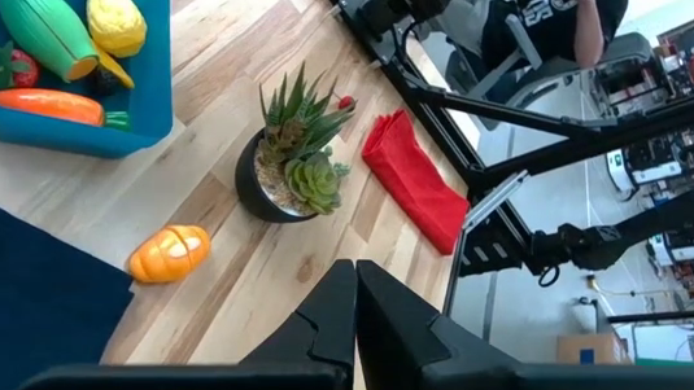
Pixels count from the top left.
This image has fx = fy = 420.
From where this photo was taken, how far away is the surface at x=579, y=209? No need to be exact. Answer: Roughly 169 inches from the viewpoint.
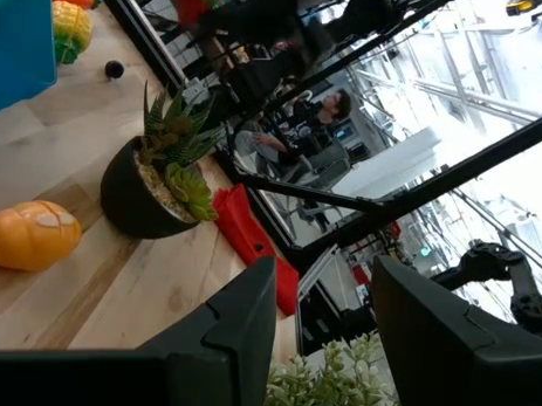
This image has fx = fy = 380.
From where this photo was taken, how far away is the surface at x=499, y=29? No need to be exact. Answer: Roughly 136 inches from the viewpoint.
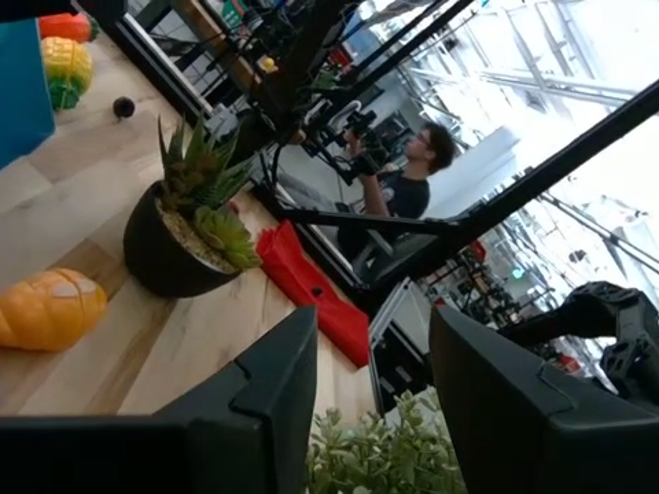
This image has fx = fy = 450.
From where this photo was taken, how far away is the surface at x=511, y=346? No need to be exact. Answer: Roughly 3 inches from the viewpoint.
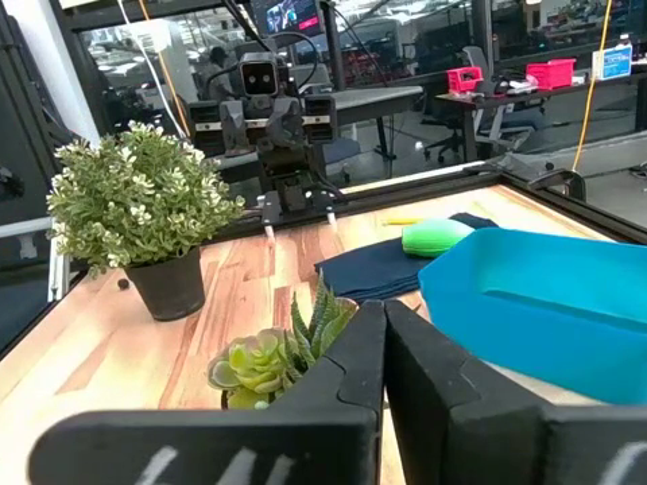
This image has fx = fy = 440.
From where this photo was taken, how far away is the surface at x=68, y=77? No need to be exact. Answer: Roughly 121 inches from the viewpoint.
